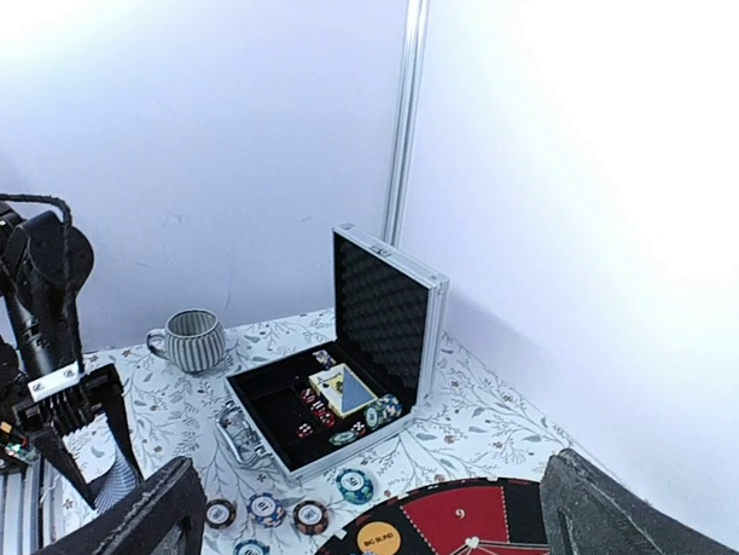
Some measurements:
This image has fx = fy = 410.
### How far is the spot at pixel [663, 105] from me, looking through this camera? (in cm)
About 37.9 cm.

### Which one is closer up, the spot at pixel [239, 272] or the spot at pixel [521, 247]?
The spot at pixel [521, 247].

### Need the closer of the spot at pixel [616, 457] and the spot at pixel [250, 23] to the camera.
The spot at pixel [616, 457].

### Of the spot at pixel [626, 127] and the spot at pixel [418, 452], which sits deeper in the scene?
The spot at pixel [418, 452].

